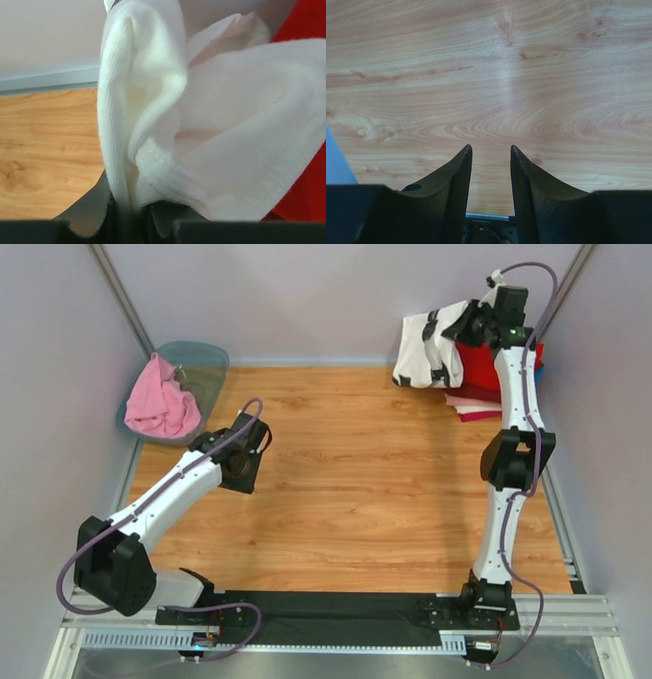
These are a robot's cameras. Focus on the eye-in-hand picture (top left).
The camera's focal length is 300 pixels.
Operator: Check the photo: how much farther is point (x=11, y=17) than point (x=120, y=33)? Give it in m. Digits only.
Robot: 0.196
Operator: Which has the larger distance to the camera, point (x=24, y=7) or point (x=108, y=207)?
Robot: point (x=24, y=7)
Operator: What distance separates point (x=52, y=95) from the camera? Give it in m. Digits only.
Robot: 0.500
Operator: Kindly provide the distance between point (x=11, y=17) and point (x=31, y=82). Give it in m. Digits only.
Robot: 0.243
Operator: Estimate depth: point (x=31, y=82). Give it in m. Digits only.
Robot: 0.523
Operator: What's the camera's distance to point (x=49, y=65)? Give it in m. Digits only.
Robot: 0.457
